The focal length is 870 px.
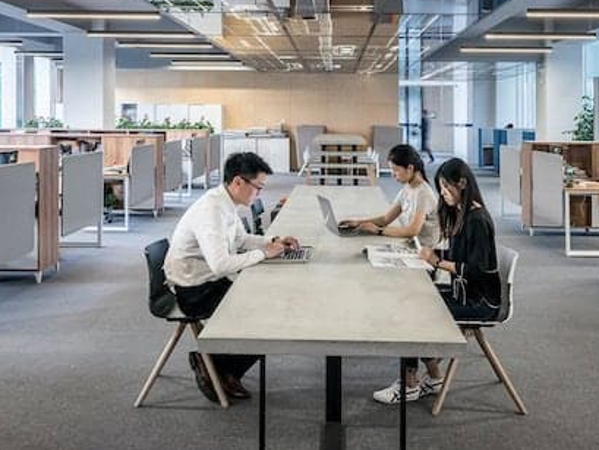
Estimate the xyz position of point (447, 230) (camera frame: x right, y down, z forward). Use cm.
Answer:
(80, 3, 468)

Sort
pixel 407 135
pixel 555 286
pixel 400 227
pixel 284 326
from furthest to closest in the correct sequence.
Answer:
pixel 407 135
pixel 555 286
pixel 400 227
pixel 284 326

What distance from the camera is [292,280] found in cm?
342

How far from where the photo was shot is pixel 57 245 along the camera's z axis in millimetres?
8154

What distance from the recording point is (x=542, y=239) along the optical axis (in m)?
10.5

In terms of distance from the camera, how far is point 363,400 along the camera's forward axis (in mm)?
4310

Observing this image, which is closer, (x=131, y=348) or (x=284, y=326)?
(x=284, y=326)

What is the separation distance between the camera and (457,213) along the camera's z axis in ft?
14.8

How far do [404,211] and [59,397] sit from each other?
93.7 inches

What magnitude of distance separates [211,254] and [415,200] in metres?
1.80

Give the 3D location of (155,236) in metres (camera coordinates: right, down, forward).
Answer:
(-1.73, 0.14, 10.67)

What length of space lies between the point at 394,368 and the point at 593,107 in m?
14.9

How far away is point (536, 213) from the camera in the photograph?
10508 millimetres

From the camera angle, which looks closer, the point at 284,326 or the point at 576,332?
the point at 284,326

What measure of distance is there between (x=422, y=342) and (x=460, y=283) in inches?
65.1

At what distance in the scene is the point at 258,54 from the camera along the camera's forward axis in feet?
65.6

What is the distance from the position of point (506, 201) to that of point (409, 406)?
9.12 m

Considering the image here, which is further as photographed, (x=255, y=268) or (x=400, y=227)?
(x=400, y=227)

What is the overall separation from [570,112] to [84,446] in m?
15.6

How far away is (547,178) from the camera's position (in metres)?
10.2

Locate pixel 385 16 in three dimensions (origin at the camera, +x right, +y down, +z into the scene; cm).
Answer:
(145, -348, 1442)

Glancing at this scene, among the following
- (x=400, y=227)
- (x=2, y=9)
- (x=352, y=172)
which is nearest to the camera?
(x=400, y=227)

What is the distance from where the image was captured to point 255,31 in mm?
15517
